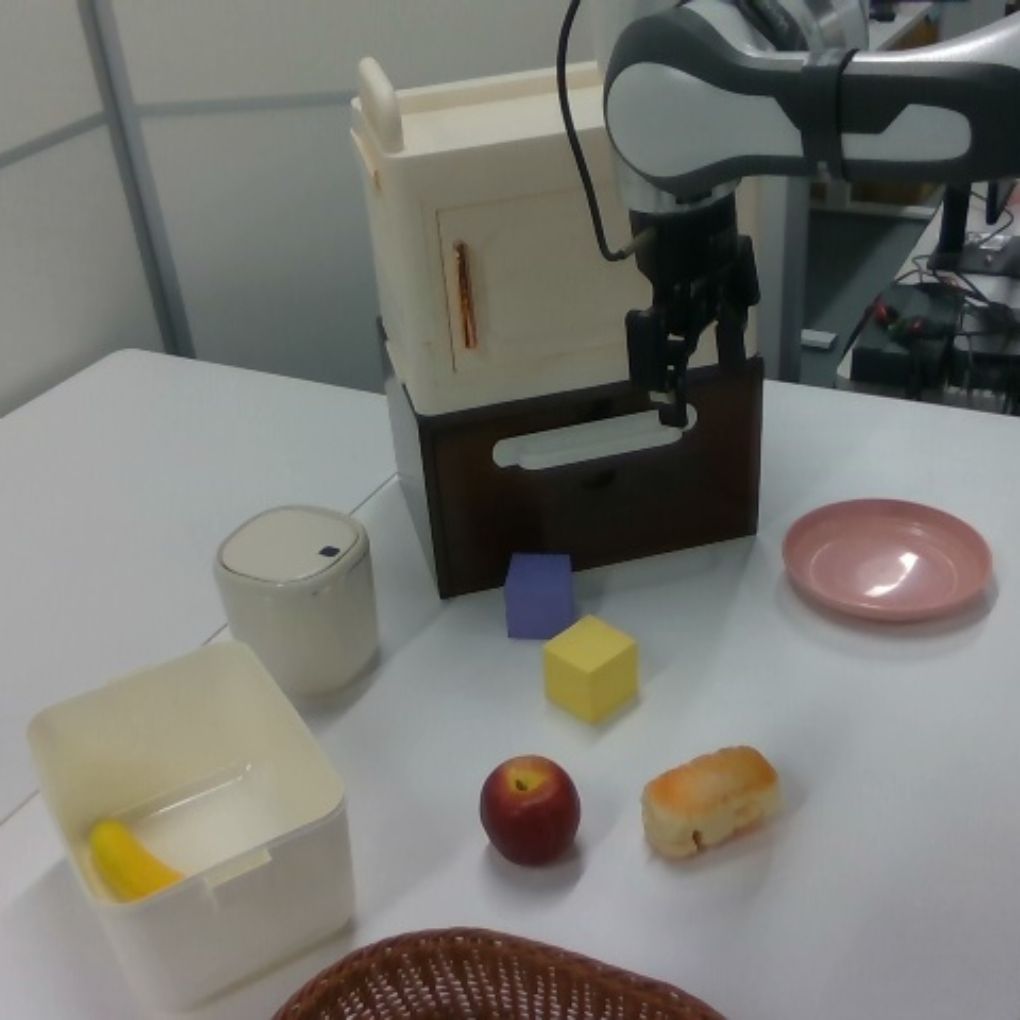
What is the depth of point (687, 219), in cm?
89.8
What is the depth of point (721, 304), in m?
0.982
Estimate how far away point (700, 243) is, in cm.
90.6
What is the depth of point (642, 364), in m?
0.947
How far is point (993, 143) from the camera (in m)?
0.640
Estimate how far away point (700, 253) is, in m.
0.910
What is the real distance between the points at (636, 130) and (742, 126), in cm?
6.5
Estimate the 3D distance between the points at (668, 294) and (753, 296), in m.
0.116
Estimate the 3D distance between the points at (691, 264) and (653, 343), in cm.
6.1
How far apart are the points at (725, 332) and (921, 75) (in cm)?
39.0
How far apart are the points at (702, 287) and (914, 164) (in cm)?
29.2
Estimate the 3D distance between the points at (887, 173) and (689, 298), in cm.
27.1
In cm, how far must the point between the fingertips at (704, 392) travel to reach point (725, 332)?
5.3
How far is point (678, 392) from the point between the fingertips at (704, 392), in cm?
5.8
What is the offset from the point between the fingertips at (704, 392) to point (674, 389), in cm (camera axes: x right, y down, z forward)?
-3.1, 0.3, -5.1
